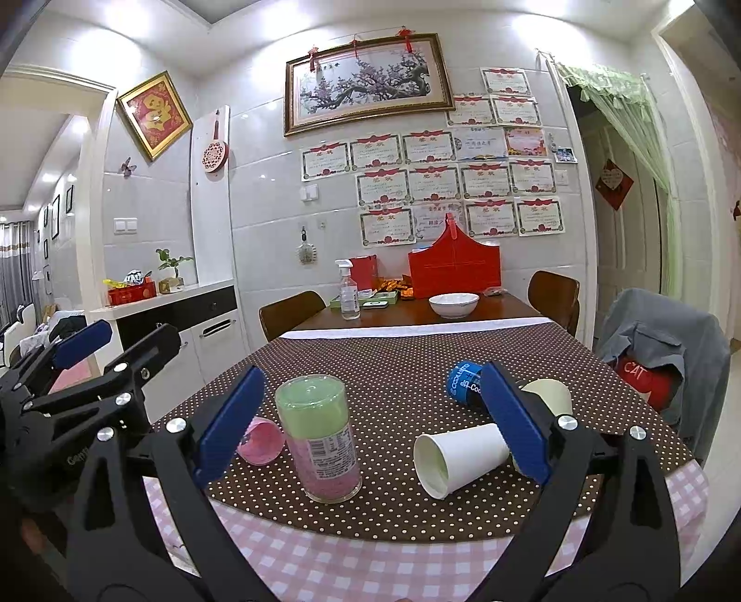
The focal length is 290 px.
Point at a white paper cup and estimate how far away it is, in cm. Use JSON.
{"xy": [448, 460], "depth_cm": 22.0}
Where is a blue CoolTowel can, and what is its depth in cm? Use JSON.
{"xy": [464, 379], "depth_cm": 39.2}
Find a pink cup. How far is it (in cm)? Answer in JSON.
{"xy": [263, 440], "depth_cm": 32.9}
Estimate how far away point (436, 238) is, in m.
1.445
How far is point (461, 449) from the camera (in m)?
0.233
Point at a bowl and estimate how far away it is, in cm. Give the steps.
Location: (451, 306)
Endpoints: (431, 307), (476, 304)
Apparent span = √((476 - 431)² + (307 - 304)²) = 45 px
Actual span ≈ 14.8 cm
Depth = focal length × actual span / apparent span = 290 × 14.8 / 45 = 95.4 cm
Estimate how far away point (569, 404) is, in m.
0.259
